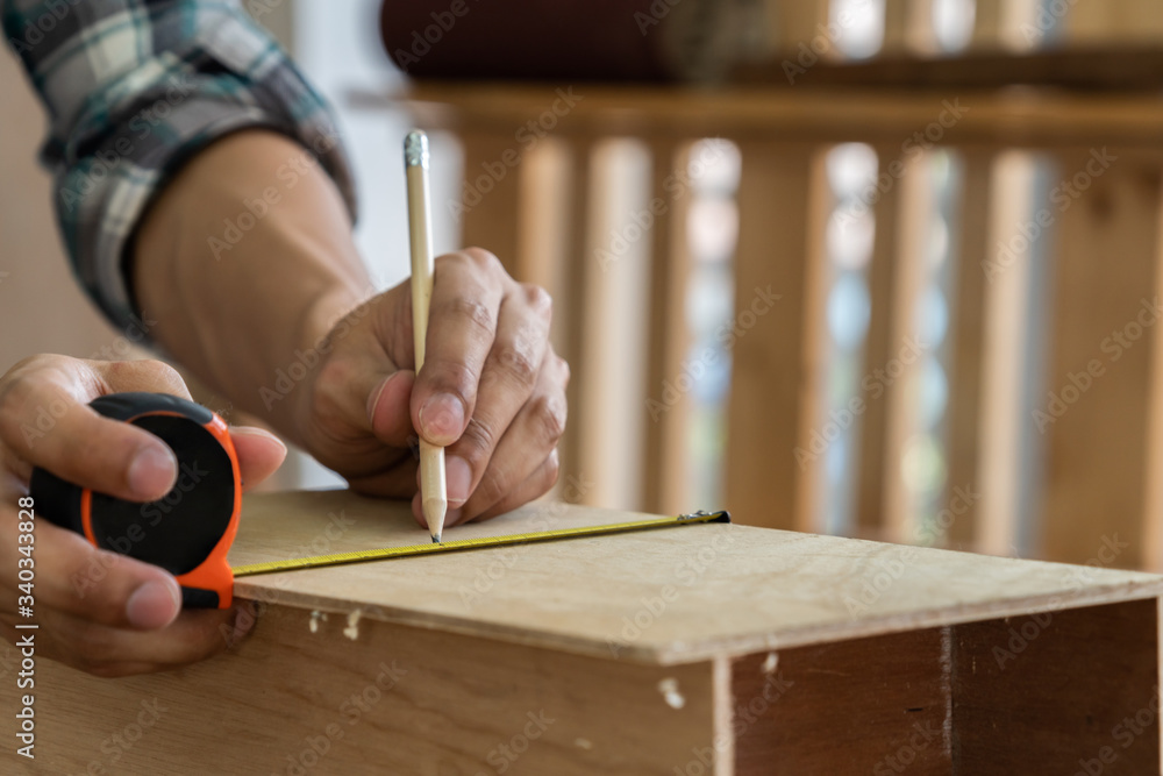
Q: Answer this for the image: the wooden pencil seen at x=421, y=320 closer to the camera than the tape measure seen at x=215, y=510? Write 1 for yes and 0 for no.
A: 0
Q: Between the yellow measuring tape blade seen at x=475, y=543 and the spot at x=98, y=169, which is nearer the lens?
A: The yellow measuring tape blade seen at x=475, y=543
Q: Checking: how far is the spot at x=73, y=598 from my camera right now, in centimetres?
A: 67.5 centimetres
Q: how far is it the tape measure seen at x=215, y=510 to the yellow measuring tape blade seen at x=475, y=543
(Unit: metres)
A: 0.118 metres
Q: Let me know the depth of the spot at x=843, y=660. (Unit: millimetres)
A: 683 millimetres
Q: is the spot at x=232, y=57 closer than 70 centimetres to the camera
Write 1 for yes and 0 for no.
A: 0
